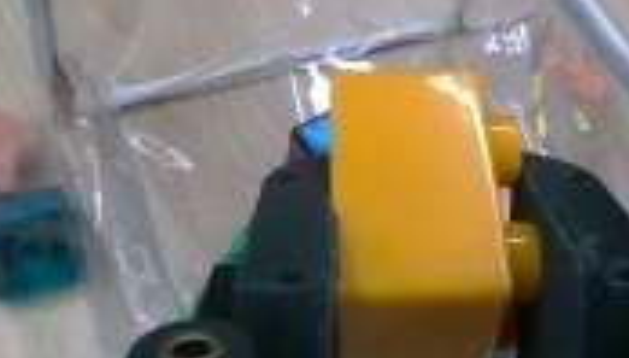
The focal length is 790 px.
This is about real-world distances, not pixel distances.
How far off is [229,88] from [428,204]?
28.3 cm

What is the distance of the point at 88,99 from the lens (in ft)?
1.15

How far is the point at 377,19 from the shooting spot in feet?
1.28

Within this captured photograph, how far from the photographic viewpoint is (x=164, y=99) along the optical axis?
0.36 m

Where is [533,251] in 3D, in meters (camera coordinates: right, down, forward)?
(0.024, 0.008, 0.086)

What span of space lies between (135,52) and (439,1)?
0.503ft

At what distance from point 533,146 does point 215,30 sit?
16.0cm

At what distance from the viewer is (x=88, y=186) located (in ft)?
1.10

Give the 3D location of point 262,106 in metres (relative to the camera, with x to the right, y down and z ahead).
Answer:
(-0.023, -0.033, 0.360)

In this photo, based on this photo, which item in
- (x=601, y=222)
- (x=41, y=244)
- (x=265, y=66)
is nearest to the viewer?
(x=601, y=222)

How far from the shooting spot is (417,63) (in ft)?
1.24

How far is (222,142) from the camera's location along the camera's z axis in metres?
0.35

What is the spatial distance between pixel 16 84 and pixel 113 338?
127 millimetres

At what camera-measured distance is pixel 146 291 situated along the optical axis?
0.32m

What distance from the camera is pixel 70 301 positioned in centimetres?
31.0

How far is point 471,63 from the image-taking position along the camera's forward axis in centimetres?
38.1

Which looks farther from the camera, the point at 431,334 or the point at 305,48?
the point at 305,48

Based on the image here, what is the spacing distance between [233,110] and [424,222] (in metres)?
0.28

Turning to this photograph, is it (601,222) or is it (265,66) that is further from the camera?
(265,66)

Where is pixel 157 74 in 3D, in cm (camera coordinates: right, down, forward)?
(-7.1, -4.8, 36.3)

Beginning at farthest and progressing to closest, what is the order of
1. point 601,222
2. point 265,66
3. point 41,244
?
point 265,66, point 41,244, point 601,222
